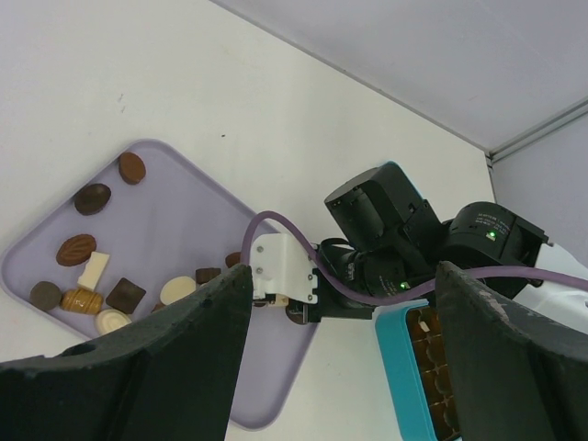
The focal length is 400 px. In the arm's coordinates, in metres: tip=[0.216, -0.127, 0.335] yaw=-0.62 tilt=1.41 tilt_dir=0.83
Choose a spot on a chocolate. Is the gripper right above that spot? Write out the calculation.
Chocolate: pixel (91, 197)
Where the gripper would land: (144, 368)
Gap right in the image ≈ -0.086 m
Gap up in the image ≈ 0.151 m
Image right, in the arm's axes = (cos(yaw), sin(yaw)) = (cos(-0.62), sin(-0.62)) = (0.814, -0.581)
Image up, in the arm's axes = (-sin(yaw), cos(yaw)) = (0.581, 0.814)
Move = gap right * image right + gap up * image up = -0.086 * (0.814, -0.581) + 0.151 * (0.581, 0.814) = (0.018, 0.173) m
New position = tip + move = (0.216, -0.127) + (0.018, 0.173) = (0.234, 0.046) m
Length of the move = sqrt(0.018^2 + 0.173^2) = 0.174 m
Lined up (within 0.02 m)? 0.174 >= 0.02, so no
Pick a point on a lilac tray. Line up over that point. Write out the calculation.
Lilac tray: pixel (170, 225)
Where the gripper would land: (144, 368)
Gap right in the image ≈ -0.006 m (measured parallel to the ground, though from here the point appears right of the landing spot)
Gap up in the image ≈ 0.152 m
Image right, in the arm's axes = (cos(yaw), sin(yaw)) = (cos(-0.62), sin(-0.62)) = (0.814, -0.581)
Image up, in the arm's axes = (-sin(yaw), cos(yaw)) = (0.581, 0.814)
Move = gap right * image right + gap up * image up = -0.006 * (0.814, -0.581) + 0.152 * (0.581, 0.814) = (0.083, 0.127) m
New position = tip + move = (0.216, -0.127) + (0.083, 0.127) = (0.299, 0.000) m
Length of the move = sqrt(0.083^2 + 0.127^2) = 0.152 m
Lined up before moving (within 0.02 m)? 0.152 >= 0.02, so no
